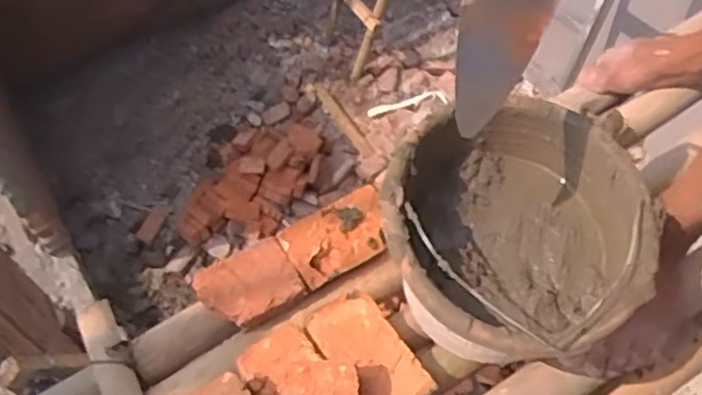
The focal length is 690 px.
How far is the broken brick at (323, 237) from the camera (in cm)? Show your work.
Endpoints: (280, 245), (377, 191)
True size ≈ 13.4 cm
Size in the image = √((377 − 280)² + (245 − 191)²) = 111 px
Distance from the camera = focal length × true size ÷ size in the image = 690 × 13.4 ÷ 111 = 83.3 cm
